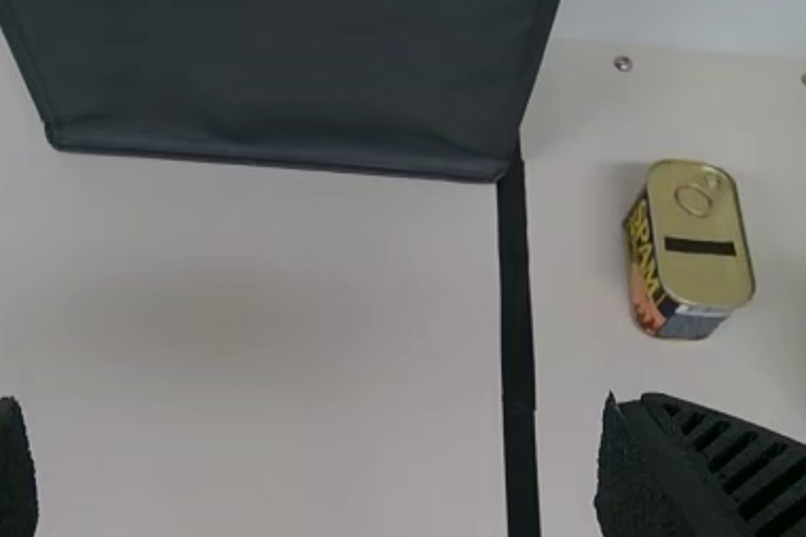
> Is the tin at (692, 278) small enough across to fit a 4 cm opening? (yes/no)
no
